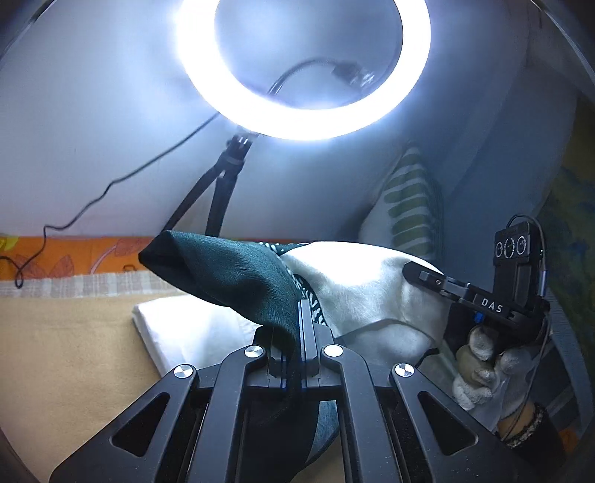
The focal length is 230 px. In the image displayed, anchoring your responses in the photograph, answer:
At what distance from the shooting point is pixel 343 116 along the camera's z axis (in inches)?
8.88

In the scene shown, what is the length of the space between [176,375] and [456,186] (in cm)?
119.1

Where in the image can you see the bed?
[67,353]

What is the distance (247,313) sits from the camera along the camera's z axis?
0.096m

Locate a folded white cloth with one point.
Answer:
(193, 331)

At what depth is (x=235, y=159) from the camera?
0.249m

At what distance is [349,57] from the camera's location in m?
0.217

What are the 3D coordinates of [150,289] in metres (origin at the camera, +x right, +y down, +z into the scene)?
(-0.169, 0.052, 0.227)

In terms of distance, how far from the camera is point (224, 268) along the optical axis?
9.3cm

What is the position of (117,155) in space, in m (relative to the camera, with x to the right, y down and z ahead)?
(-0.205, -0.105, 0.190)

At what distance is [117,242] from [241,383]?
0.992 ft

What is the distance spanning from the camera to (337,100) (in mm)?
230

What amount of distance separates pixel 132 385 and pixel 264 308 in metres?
0.168

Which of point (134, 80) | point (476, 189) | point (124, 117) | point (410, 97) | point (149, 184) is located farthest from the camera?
point (476, 189)

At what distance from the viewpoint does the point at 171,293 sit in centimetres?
24.3

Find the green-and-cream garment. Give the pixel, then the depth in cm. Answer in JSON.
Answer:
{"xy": [238, 275], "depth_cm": 9.5}

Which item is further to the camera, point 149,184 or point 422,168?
point 422,168

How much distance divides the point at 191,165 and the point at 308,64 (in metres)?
0.194

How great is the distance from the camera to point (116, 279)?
0.206 meters

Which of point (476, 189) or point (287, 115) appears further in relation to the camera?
point (476, 189)
